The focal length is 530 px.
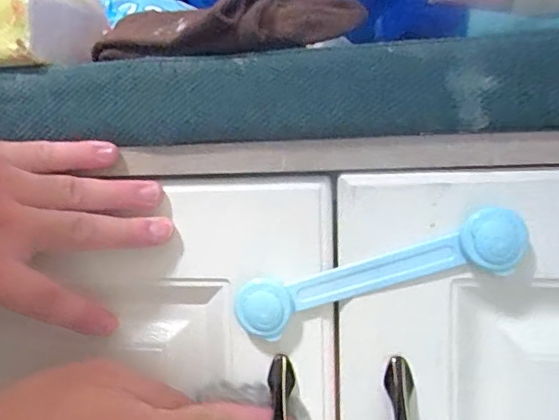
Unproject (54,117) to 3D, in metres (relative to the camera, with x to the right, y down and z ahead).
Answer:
(-0.133, -0.055, 0.305)

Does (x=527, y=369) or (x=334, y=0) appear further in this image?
(x=334, y=0)

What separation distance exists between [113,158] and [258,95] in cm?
9.3

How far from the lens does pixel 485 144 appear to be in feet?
0.95

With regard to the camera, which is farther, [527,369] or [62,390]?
[527,369]

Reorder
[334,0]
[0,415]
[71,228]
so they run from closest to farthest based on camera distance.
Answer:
[0,415] → [71,228] → [334,0]

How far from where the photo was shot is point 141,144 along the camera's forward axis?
0.31m

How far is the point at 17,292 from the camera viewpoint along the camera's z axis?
0.28m

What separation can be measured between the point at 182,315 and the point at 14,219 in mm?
111

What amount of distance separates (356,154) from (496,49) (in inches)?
3.51

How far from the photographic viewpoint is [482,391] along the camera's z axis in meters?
0.30

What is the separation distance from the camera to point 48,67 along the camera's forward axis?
30.8 cm

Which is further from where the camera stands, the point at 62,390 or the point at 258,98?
the point at 258,98

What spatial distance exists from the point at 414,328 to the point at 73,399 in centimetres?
18.3

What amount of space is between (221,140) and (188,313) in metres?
0.11

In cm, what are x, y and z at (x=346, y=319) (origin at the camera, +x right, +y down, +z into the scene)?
(3.8, 6.2, 30.2)

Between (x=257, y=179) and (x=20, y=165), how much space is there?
13.6 centimetres

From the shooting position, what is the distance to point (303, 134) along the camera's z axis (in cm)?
29.6

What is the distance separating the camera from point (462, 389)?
0.991 feet

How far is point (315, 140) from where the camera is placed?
296 millimetres

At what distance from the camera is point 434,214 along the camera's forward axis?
292 millimetres

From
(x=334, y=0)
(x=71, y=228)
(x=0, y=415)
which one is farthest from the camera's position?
(x=334, y=0)

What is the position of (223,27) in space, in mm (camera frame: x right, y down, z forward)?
(-31, -101, 292)
